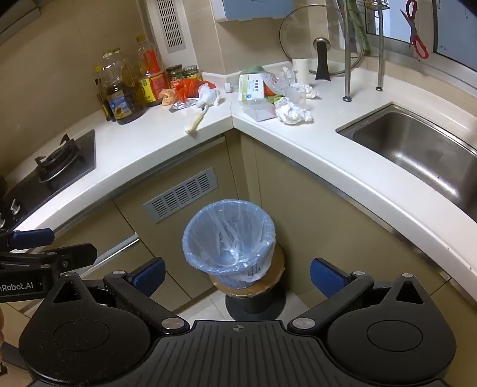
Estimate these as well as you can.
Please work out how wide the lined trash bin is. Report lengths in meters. 0.259
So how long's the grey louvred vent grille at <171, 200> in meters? 0.228
